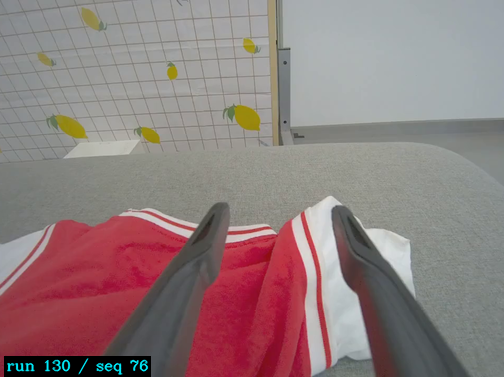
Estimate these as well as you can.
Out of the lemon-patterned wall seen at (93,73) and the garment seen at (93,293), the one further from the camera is the lemon-patterned wall.
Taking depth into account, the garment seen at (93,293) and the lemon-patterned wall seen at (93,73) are 79.0 cm apart.
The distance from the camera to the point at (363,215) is 24.8 cm.
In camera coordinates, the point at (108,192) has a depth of 30.5 cm.
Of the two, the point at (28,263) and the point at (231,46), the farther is the point at (231,46).
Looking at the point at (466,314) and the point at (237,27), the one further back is the point at (237,27).
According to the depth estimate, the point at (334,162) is 33.1 cm from the camera.
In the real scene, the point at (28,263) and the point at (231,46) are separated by 68.1 cm, point to point.
